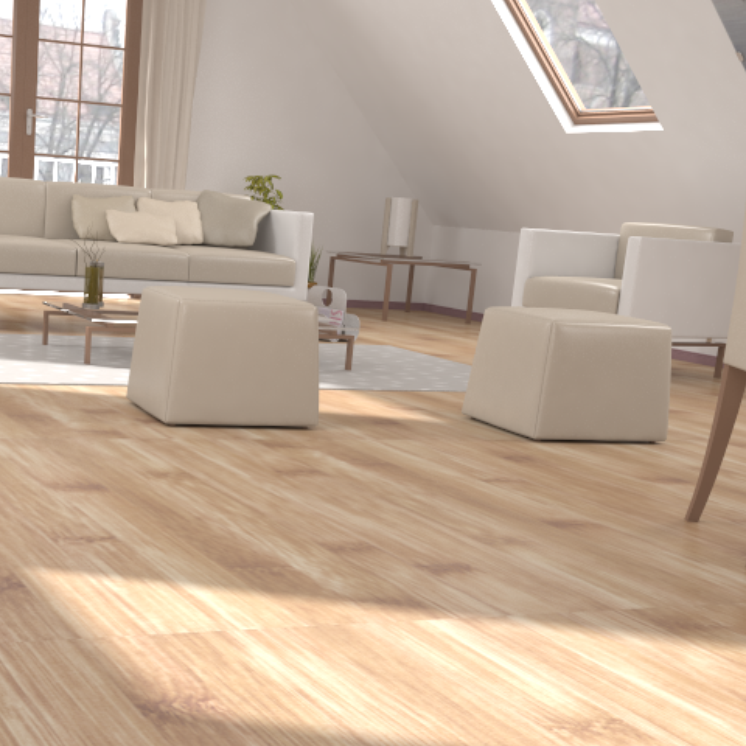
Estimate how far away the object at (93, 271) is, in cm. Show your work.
Endpoints: (92, 234), (88, 308)
Real size ≈ 30.6 cm
Apparent size = √((92 − 88)² + (308 − 234)²) = 74 px
Focal length ≈ 1380 px
Distance from the camera = focal length × real size / apparent size = 1380 × 30.6 / 74 = 570.6 cm
